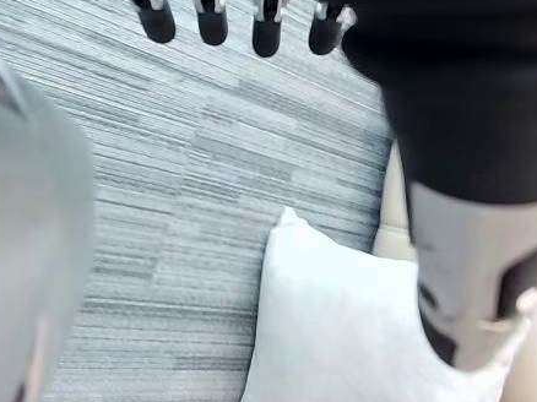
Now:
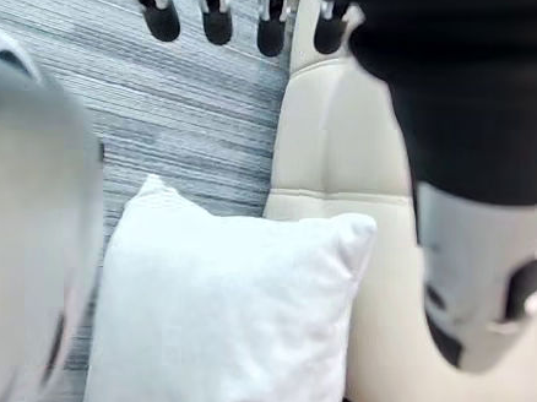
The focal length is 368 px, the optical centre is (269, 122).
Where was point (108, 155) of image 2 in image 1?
[257, 190]
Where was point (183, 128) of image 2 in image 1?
[310, 167]
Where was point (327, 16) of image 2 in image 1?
on the gripper
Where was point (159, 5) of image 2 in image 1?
on the gripper
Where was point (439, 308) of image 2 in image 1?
on the gripper
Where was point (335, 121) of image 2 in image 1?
hidden
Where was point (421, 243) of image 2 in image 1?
on the gripper
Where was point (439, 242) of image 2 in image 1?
on the gripper
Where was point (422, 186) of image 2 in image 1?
on the gripper
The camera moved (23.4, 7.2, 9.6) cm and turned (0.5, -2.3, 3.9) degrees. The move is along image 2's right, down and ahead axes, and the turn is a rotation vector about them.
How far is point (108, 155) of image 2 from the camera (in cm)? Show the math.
In image 1: (257, 190)
Lens distortion: small
Without the rotation = (257, 190) rotated by (-0.5, 2.3, -3.9) degrees = (277, 193)
Disparity in x = 277 - 108 = 169 px
Pixels from centre = 277 - 269 = 8 px
Depth = (focal length * move right - pixels from centre * move ahead) / disparity = (368 * 23.4 - 8 * 9.6) / 169 = (8611.2 - 76.8) / 169 = 8534.4 / 169 = 50.5 cm
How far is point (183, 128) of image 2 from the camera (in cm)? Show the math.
In image 1: (310, 167)
Lens distortion: small
Without the rotation = (310, 167) rotated by (-0.5, 2.3, -3.9) degrees = (328, 167)
Disparity in x = 328 - 183 = 145 px
Pixels from centre = 328 - 269 = 59 px
Depth = (focal length * move right - pixels from centre * move ahead) / disparity = (368 * 23.4 - 59 * 9.6) / 145 = (8611.2 - 566.4) / 145 = 8044.8 / 145 = 55.5 cm
